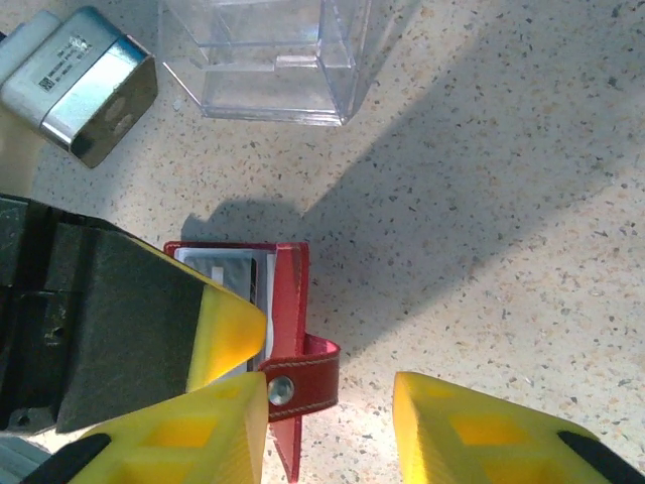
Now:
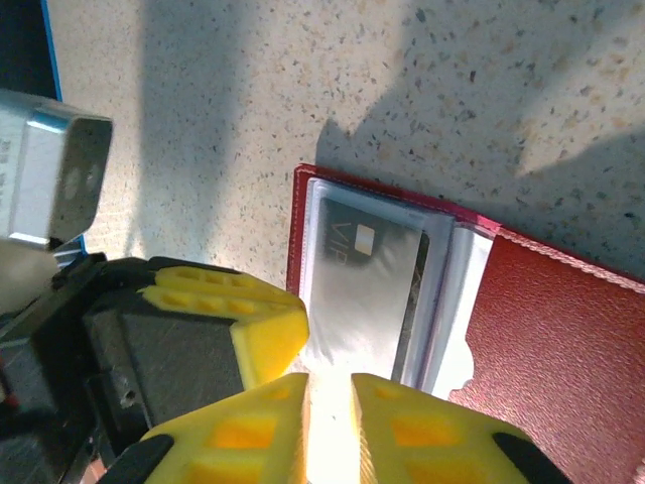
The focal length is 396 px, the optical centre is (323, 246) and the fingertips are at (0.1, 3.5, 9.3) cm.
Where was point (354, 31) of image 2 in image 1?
[214, 148]
